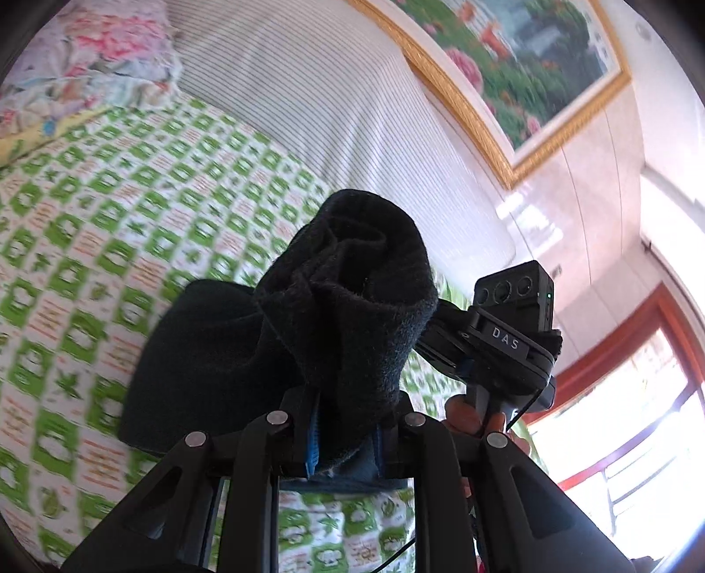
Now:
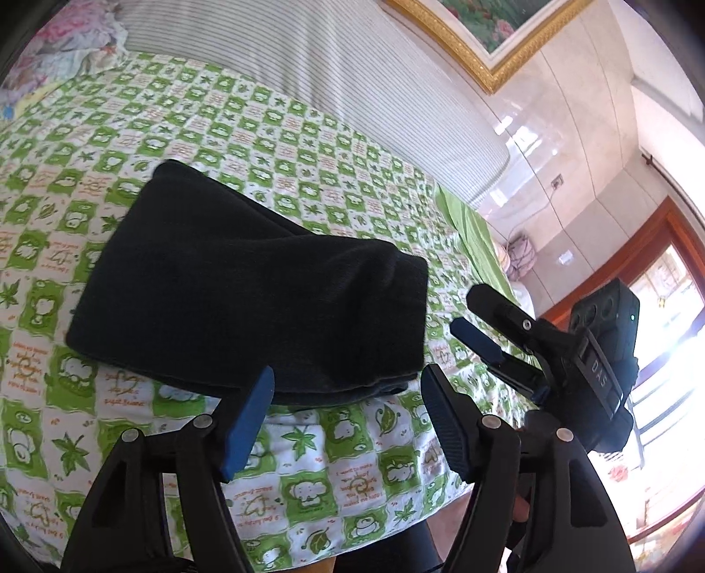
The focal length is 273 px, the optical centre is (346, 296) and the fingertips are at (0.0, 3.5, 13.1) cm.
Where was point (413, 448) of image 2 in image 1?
[405, 529]
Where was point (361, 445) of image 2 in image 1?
[369, 526]
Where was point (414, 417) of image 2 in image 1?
[408, 507]
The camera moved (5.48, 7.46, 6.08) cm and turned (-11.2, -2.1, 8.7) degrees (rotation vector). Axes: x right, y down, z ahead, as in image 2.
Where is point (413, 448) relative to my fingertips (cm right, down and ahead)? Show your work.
Match in image 1: (405, 529)
Lens distortion: too large to triangulate
Estimated depth: about 21.1 cm
Right of the camera: about 6.0 cm
Down from the camera: about 13.6 cm
Offset = (right, down, depth) - fingertips = (6.0, 13.6, 21.1) - (0.0, 3.5, 13.1) = (6.0, 10.1, 8.0) cm
Between the fingers? no
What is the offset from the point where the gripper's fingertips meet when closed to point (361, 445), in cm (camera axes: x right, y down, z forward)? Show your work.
Match in image 1: (369, 526)
Lens distortion: too large to triangulate
Estimated depth: about 19.5 cm
Right of the camera: about 1.2 cm
Down from the camera: about 11.9 cm
Offset = (right, down, depth) - fingertips = (1.2, 11.9, 19.5) - (0.0, 3.5, 13.1) = (1.2, 8.4, 6.4) cm
Between the fingers? no
